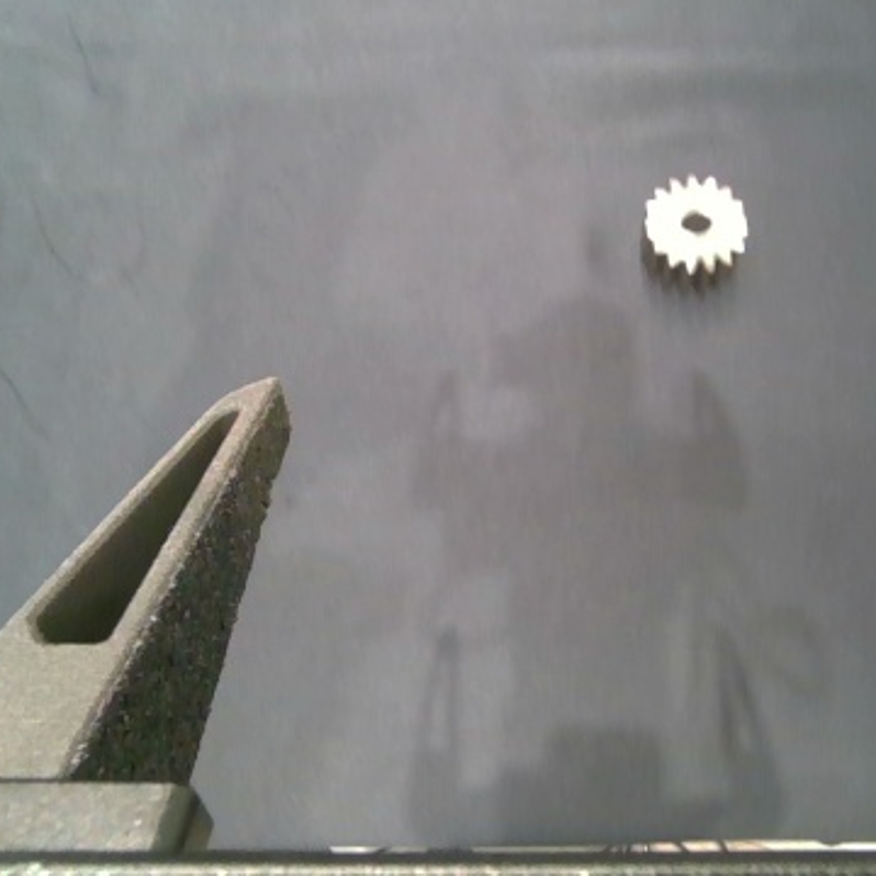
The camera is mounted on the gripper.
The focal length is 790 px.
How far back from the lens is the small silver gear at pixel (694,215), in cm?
Approx. 33.1 cm

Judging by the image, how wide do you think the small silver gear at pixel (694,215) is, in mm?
Approx. 41 mm

